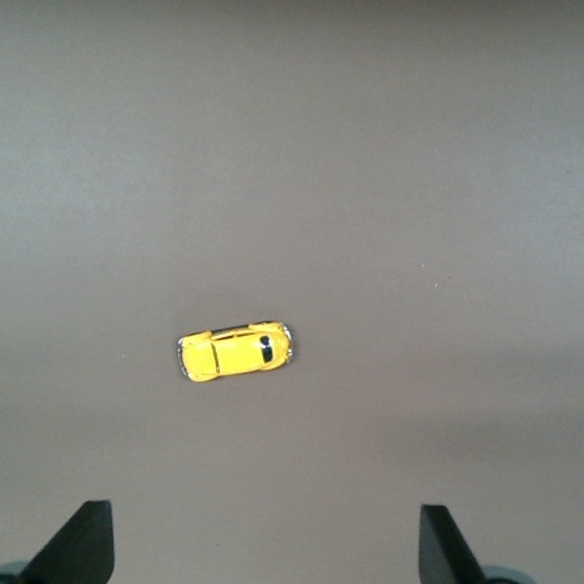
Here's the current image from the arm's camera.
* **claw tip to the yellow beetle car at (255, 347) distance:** 33.5 centimetres
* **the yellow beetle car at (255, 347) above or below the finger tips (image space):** above
